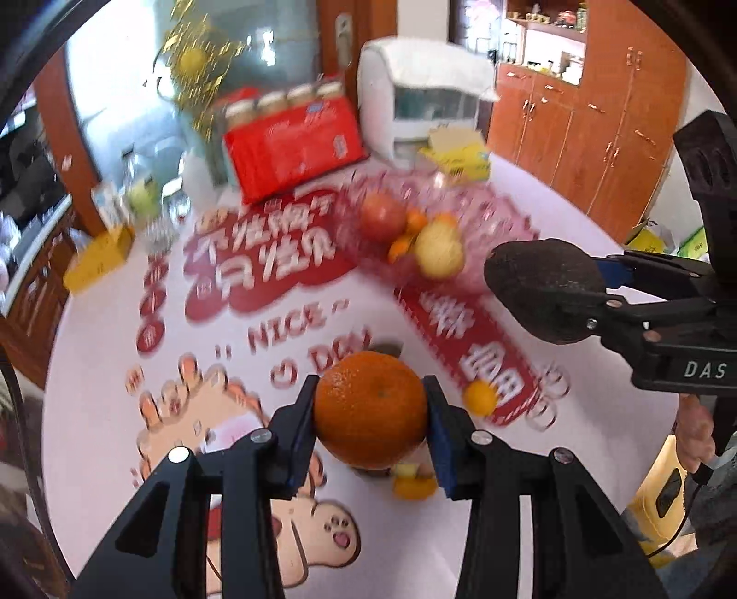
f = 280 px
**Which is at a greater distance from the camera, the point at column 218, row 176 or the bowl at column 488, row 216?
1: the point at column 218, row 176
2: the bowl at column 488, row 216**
1: the point at column 218, row 176

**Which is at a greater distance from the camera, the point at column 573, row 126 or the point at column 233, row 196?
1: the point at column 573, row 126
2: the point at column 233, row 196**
1: the point at column 573, row 126

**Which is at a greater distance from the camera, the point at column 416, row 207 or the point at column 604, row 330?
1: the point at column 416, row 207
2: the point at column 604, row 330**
1: the point at column 416, row 207

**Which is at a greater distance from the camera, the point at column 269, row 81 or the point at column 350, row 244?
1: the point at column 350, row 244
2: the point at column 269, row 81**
2: the point at column 269, row 81

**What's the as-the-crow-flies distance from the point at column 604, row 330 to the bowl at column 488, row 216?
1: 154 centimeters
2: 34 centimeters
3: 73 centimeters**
2: 34 centimeters

